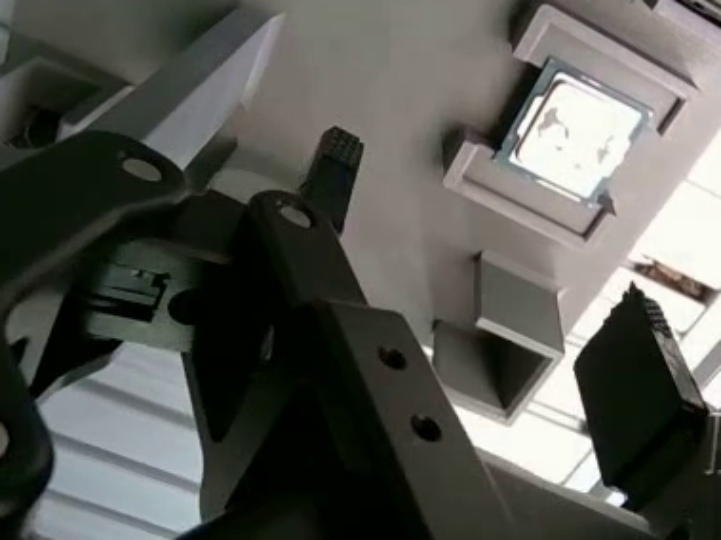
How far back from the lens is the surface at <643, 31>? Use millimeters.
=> Roughly 227 millimeters from the viewpoint.
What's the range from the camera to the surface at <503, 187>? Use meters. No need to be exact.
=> I'd estimate 0.25 meters.
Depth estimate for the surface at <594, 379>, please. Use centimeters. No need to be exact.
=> Depth: 15 centimeters.
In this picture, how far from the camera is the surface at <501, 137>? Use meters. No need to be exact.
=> That's 0.25 meters.
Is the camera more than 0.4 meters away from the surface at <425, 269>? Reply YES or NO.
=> NO.
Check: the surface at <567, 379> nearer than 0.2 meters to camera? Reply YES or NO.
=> NO.
